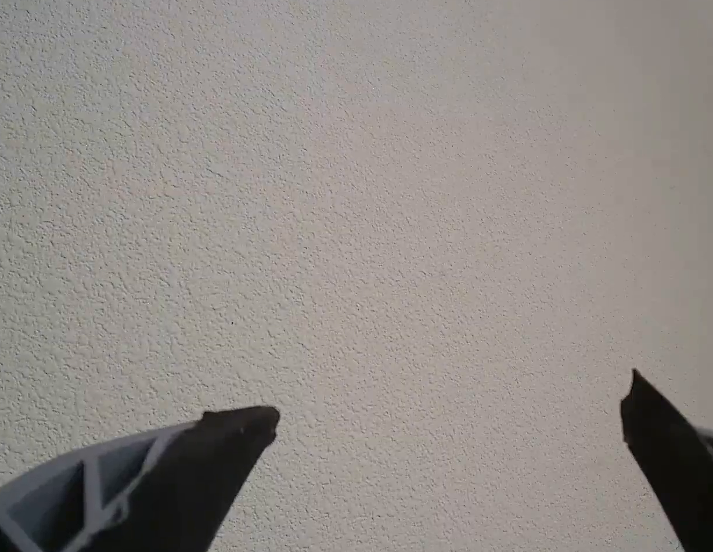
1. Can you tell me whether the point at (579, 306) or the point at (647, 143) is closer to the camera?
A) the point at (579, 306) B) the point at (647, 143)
A
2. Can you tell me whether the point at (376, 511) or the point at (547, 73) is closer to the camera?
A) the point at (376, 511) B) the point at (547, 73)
A
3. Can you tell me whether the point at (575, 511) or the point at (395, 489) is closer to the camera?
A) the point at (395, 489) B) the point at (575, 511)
A
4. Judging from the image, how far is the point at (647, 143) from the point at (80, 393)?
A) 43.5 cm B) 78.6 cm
B
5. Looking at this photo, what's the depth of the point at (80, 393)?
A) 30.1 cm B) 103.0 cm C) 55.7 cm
A
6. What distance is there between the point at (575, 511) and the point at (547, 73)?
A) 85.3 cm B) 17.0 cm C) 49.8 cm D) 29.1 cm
C
